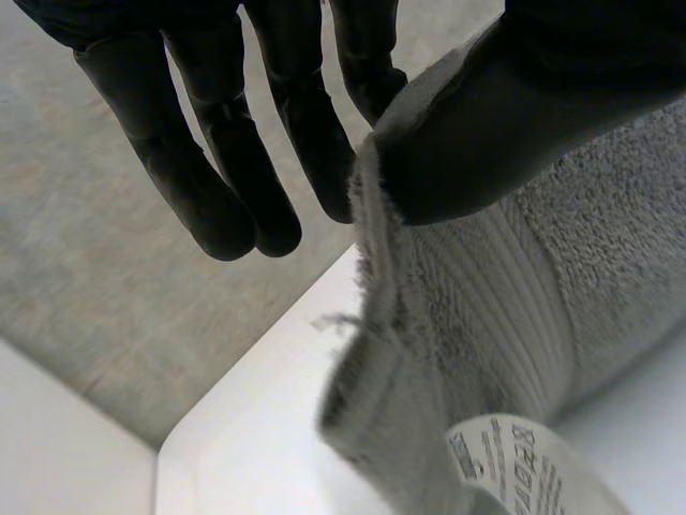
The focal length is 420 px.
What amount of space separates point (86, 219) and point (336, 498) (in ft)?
1.691

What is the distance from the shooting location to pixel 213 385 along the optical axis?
68.8cm

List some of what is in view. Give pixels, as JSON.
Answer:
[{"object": "towel", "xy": [494, 310]}, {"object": "white care label", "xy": [515, 466]}]

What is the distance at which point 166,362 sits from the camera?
25.97 inches

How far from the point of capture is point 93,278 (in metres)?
0.609

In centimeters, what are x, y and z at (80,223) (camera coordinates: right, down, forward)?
(-37.5, -5.3, 59.6)

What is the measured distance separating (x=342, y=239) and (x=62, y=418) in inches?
19.11

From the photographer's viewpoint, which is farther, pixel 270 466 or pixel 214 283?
pixel 214 283

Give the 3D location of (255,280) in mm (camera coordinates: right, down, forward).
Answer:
(-147, 32, 700)

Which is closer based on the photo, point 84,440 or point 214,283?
point 84,440

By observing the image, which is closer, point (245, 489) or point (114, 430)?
point (245, 489)

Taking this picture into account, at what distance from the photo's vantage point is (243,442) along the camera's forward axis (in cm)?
48.4

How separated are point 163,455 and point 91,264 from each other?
0.980 ft

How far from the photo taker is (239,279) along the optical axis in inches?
27.16

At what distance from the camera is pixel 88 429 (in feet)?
1.860

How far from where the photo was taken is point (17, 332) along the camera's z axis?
0.576m

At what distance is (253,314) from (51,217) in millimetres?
321

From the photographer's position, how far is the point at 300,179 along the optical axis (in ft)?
2.336
